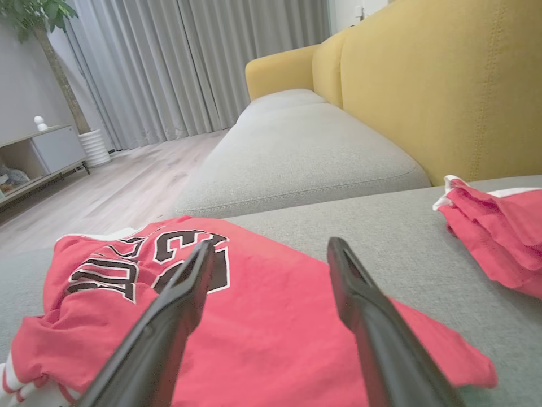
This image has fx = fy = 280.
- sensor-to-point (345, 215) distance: 1 ft
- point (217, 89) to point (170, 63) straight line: 2 ft
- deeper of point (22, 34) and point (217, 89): Point (217, 89)
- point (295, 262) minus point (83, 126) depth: -9 ft
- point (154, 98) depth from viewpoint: 11 ft
